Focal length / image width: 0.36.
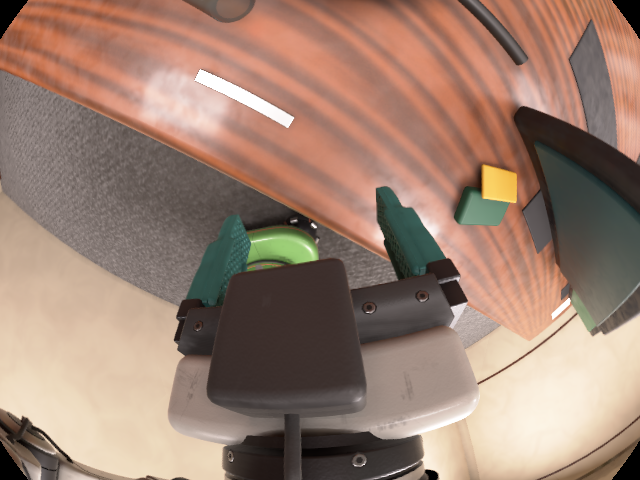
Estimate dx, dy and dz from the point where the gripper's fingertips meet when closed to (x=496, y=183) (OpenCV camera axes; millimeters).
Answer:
(309, -80, 141)

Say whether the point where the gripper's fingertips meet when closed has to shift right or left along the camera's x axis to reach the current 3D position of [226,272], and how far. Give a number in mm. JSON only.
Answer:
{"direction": "left", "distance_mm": 45}

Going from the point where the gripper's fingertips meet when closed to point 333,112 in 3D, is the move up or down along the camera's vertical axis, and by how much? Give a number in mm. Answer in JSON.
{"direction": "up", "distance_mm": 141}

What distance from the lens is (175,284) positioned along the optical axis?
154.0 cm

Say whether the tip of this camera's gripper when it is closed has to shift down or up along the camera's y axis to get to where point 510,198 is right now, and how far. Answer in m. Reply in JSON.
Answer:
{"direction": "up", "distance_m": 0.059}

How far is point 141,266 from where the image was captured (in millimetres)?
1399

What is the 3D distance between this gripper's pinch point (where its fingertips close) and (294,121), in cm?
16.5

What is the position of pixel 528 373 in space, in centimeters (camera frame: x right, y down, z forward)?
(314.2, 201.2, 195.7)

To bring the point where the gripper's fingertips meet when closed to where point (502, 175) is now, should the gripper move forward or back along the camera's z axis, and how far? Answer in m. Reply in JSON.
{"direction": "forward", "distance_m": 0.140}

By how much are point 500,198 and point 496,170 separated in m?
0.05

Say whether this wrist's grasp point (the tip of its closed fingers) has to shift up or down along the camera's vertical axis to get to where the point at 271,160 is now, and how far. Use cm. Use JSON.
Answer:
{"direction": "up", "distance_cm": 8.9}

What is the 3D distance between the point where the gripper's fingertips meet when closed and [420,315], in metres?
0.11

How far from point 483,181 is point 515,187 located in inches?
3.69

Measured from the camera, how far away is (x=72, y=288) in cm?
105.6

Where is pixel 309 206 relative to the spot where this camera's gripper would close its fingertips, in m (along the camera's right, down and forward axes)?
(-0.008, -0.033, 0.178)

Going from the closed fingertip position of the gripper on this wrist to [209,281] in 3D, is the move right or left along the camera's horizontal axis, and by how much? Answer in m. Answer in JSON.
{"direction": "left", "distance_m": 0.047}

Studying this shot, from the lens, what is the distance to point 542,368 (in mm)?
1793

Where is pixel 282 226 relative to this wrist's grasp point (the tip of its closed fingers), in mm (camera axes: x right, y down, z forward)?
(-165, -46, 882)

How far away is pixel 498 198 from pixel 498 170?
0.05m

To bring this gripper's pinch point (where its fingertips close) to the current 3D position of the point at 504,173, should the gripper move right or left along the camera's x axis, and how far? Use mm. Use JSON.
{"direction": "right", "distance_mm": 333}
